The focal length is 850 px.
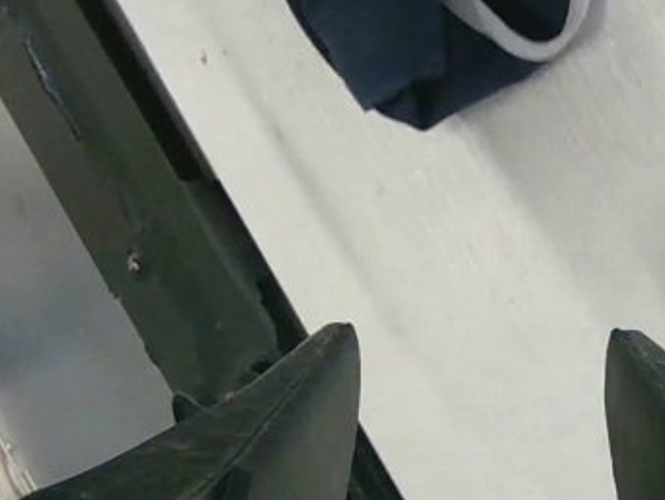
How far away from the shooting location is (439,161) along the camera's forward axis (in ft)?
0.899

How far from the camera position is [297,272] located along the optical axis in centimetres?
36.4

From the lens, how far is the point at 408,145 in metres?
0.283

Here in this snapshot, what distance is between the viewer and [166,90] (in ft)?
1.332

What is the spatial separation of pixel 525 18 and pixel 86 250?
1.226ft

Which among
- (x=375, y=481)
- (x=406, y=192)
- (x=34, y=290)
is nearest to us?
(x=406, y=192)

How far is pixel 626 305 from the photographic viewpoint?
0.767 feet

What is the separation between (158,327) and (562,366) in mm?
279

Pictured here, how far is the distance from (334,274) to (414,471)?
0.288 feet

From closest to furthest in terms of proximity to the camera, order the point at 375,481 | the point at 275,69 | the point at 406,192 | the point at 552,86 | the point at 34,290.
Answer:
the point at 552,86, the point at 406,192, the point at 275,69, the point at 375,481, the point at 34,290

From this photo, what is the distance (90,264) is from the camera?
533 mm

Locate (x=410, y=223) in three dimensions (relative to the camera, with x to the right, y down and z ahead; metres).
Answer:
(0.028, -0.009, 0.296)

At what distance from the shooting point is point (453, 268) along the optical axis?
0.941ft

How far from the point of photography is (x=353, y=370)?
14.8 centimetres

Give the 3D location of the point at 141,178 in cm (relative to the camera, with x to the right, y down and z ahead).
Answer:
(-9.2, -3.5, 44.5)

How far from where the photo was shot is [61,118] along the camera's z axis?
0.484m

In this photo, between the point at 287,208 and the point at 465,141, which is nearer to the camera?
the point at 465,141

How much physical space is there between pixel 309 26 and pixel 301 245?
0.127 m

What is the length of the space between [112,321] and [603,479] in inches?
13.84

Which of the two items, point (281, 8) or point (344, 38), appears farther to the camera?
point (281, 8)

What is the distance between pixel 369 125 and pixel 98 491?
22.4 cm

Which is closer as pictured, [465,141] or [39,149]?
[465,141]

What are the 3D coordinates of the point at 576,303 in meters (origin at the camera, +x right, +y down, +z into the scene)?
(0.074, 0.016, 0.248)
